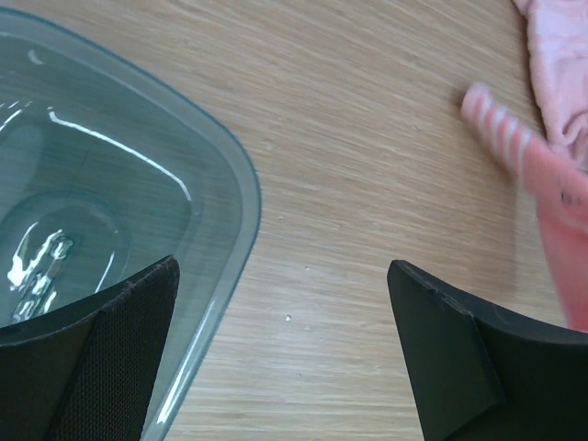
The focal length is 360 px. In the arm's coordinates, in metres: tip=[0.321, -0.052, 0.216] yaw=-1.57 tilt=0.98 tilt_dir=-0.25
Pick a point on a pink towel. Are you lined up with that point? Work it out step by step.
Pink towel: at (552, 167)
Going straight down, the gripper lands at: (212, 254)
Error right in the picture ~ 0.357 m
Error up in the picture ~ 0.094 m
Picture right, in the arm's axes = (cos(yaw), sin(yaw)) = (cos(-1.57), sin(-1.57)) = (0.001, -1.000)
Picture up, in the arm's axes = (-sin(yaw), cos(yaw)) = (1.000, 0.001)
Move = error right * picture right + error up * picture up = 0.357 * (0.001, -1.000) + 0.094 * (1.000, 0.001) = (0.094, -0.357) m
New position = tip + move = (0.321, -0.052) + (0.094, -0.357) = (0.415, -0.409) m
Distance to move = sqrt(0.094**2 + (-0.357)**2) = 0.369 m
Lined up (within 0.02 m)? 0.369 >= 0.02, so no
